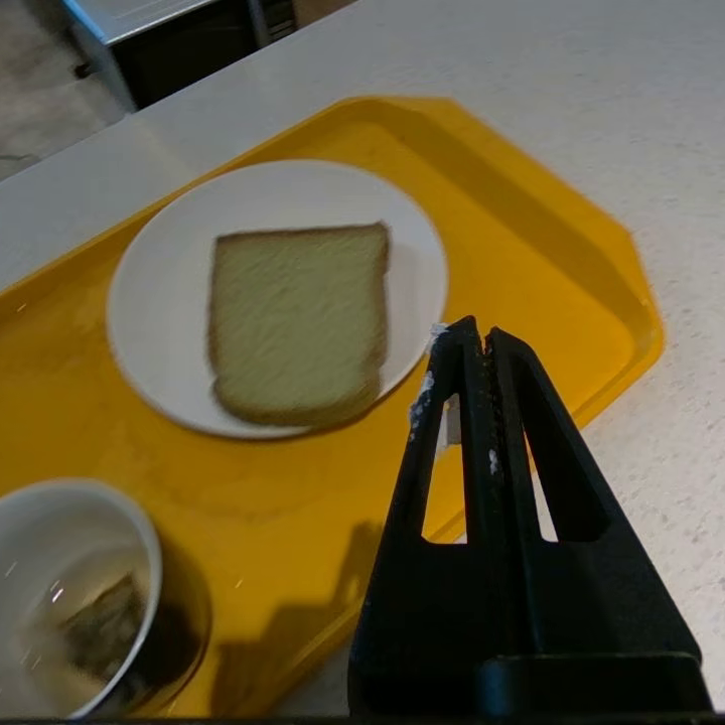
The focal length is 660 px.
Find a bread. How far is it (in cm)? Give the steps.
Location: (297, 338)
Edge pixels: (210, 323), (386, 325)
Size in the image = √((386 − 210)² + (325 − 323)²) = 176 px
Physical size ≈ 10.2 cm
Depth = focal length × physical size / size in the image = 660 × 10.2 / 176 = 38.2 cm
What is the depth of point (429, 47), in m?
0.541
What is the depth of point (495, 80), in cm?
52.2
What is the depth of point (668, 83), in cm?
51.8
